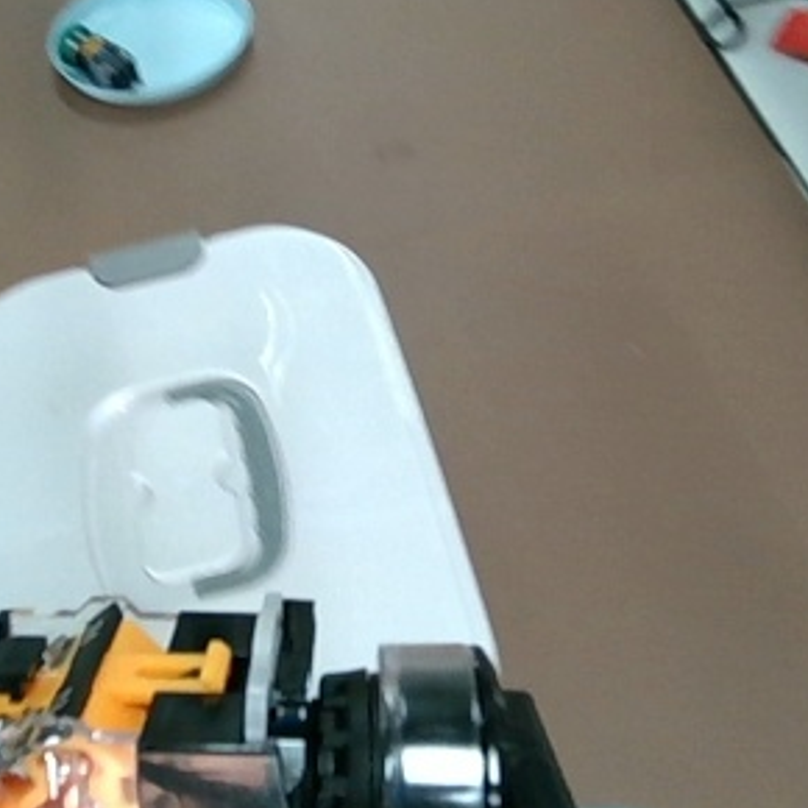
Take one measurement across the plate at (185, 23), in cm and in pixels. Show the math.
Real span ≈ 18.9 cm
Opposite edges: (48, 36), (249, 36)
Span in pixels = 249 − 48 = 201 px
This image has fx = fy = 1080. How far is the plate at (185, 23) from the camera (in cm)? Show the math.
Depth = focal length × real span ÷ span in pixels = 1080 × 18.9 ÷ 201 = 101.6 cm
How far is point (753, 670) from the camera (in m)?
0.596
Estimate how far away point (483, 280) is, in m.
0.793
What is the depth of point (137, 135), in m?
0.934
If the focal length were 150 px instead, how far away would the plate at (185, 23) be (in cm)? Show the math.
Depth = focal length × real span ÷ span in pixels = 150 × 18.9 ÷ 201 = 14.1 cm
